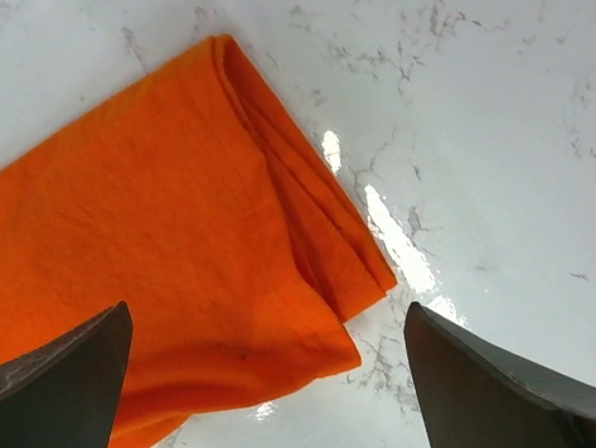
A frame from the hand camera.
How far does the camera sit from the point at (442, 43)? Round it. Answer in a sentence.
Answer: The depth at the point at (442, 43) is 0.21 m.
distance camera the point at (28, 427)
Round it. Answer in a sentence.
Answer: Looking through the camera, the point at (28, 427) is about 0.08 m away.
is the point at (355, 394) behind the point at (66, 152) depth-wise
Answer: yes
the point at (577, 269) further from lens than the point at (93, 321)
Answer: yes
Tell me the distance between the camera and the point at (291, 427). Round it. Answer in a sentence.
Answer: The depth of the point at (291, 427) is 0.25 m.
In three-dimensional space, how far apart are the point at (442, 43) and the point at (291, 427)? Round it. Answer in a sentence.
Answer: The real-world distance between the point at (442, 43) and the point at (291, 427) is approximately 0.19 m.
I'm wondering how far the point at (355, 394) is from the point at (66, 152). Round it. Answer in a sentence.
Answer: The actual distance between the point at (66, 152) and the point at (355, 394) is close to 0.18 m.
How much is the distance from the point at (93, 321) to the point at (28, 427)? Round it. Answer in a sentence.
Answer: The point at (93, 321) and the point at (28, 427) sit about 0.04 m from each other.
